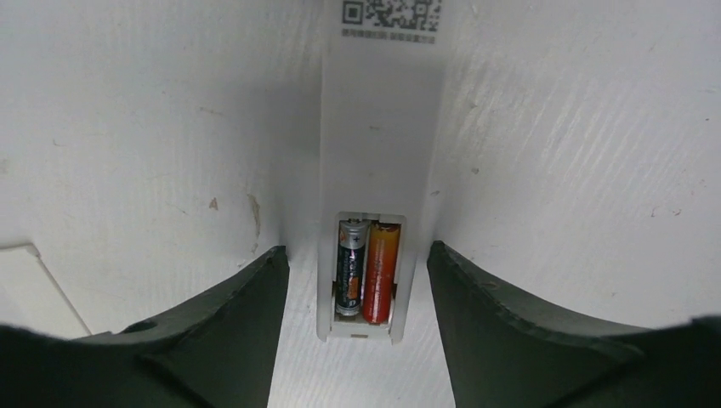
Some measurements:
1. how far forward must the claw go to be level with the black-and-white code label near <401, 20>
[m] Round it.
I'd say 0.02 m.
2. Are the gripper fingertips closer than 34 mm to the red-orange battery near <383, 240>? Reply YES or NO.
YES
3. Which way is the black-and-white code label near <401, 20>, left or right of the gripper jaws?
Pretty sure it's right.
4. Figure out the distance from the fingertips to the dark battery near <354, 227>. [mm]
It's 25 mm.
